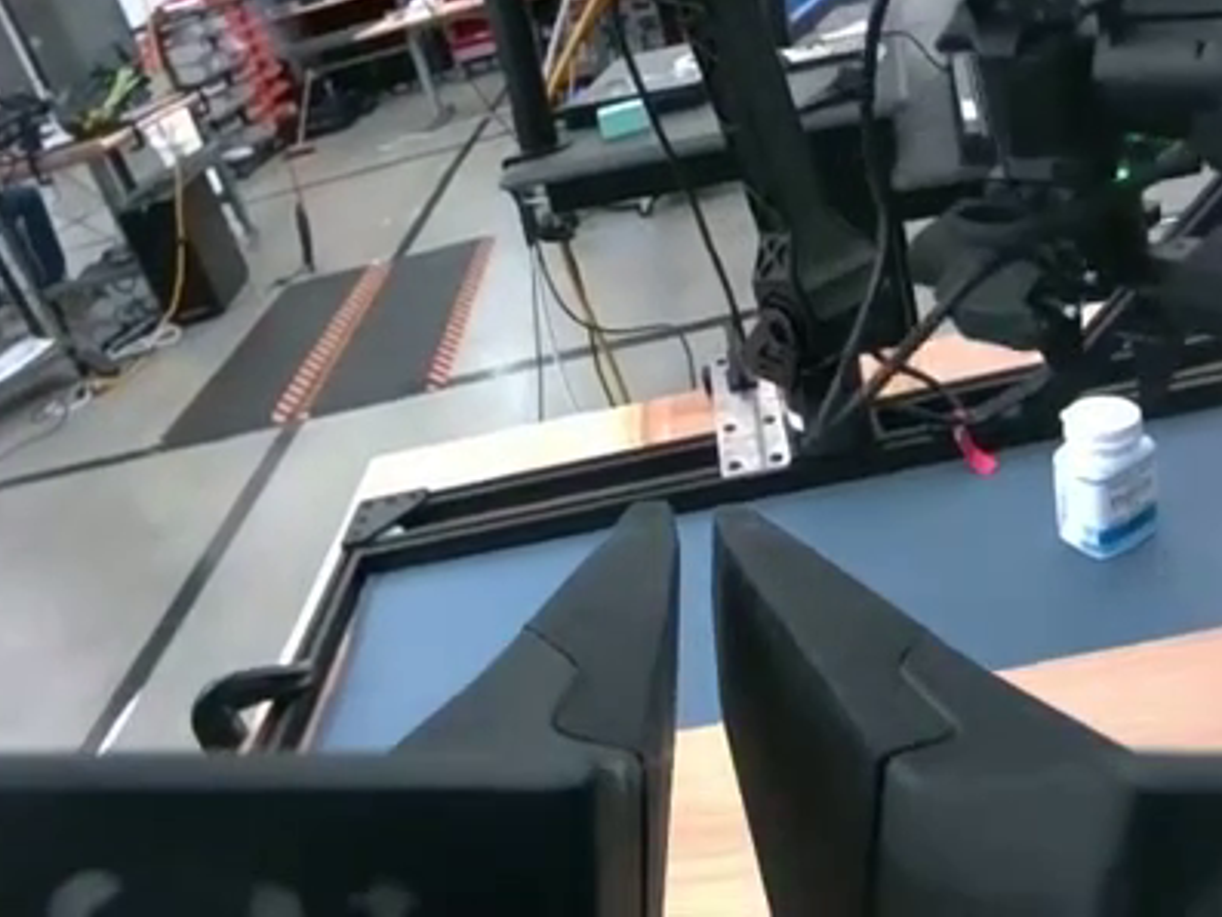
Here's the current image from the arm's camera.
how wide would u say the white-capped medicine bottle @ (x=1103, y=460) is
I'd say 5.4 centimetres.

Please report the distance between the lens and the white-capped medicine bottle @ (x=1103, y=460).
It's about 54.4 centimetres away.

